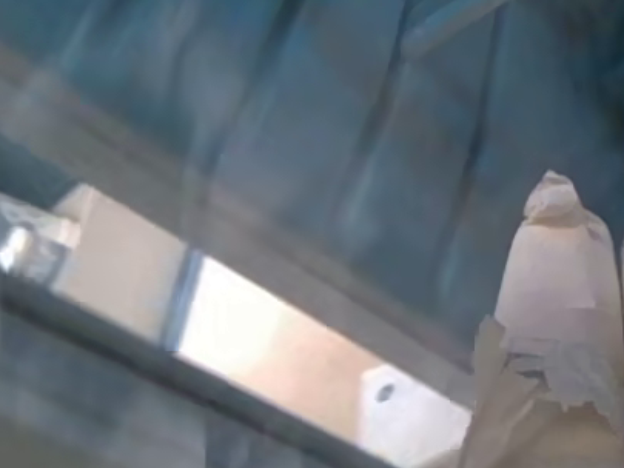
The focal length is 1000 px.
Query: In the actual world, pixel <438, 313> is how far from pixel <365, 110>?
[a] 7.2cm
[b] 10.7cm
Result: a
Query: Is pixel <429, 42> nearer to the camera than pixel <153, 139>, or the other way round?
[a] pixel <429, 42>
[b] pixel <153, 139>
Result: b
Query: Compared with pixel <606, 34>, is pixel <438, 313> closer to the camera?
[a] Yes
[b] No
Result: a
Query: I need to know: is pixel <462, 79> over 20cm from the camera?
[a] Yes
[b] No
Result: a
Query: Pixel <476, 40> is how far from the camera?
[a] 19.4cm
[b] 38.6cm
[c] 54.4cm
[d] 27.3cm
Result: b
